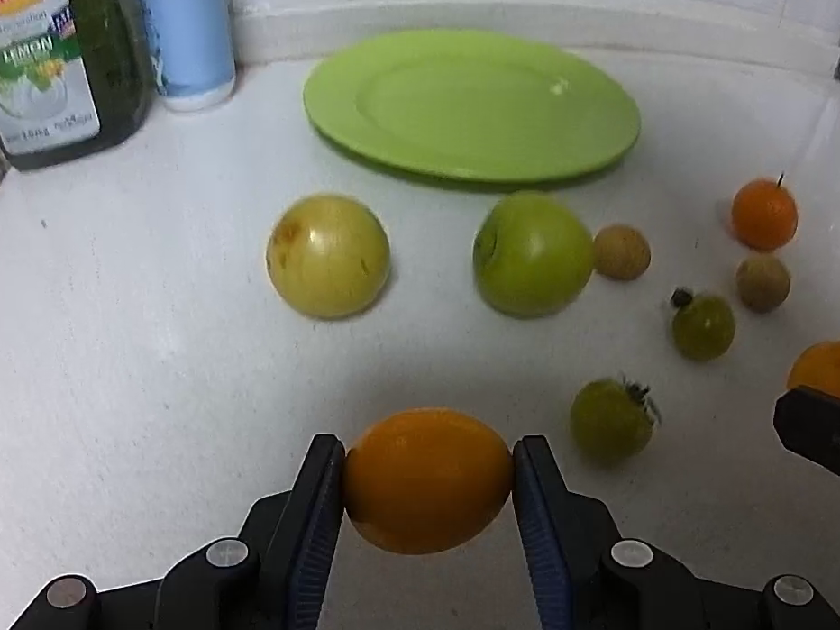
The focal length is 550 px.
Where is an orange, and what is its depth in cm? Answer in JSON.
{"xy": [428, 479], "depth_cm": 10.5}
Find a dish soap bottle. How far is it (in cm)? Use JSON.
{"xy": [43, 13], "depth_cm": 23.5}
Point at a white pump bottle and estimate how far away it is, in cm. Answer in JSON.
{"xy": [185, 9], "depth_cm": 29.5}
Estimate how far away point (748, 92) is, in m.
0.446
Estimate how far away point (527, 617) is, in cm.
15.1
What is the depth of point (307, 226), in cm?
20.0
